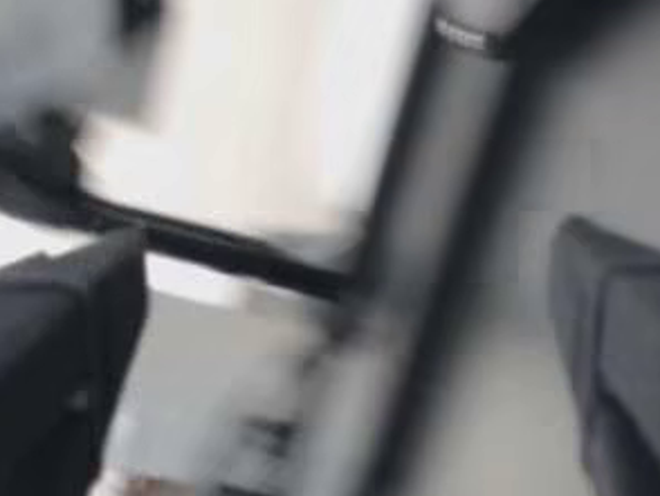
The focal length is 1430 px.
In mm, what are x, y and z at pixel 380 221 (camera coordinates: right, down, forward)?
(29, -15, 813)

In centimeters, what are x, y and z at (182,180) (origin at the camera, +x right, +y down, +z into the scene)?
(-9.8, -4.5, 95.4)

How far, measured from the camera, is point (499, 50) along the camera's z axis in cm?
61.3

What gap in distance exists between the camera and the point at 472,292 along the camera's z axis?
0.633 metres

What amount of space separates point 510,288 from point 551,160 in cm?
5.4

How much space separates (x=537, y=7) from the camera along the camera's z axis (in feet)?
1.919

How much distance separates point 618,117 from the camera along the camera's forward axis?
20.04 inches

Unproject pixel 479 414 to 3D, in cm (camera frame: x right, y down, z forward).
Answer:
(6.0, 6.7, 57.8)

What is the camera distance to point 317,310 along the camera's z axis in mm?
895

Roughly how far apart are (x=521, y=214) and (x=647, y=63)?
11.3 centimetres

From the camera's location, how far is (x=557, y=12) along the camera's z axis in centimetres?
58.9

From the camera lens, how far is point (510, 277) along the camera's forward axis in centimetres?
58.4

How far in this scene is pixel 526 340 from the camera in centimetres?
54.5

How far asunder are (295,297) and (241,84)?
0.146m

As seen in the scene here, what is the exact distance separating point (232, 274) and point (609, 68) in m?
0.391

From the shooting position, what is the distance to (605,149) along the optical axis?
1.683 feet
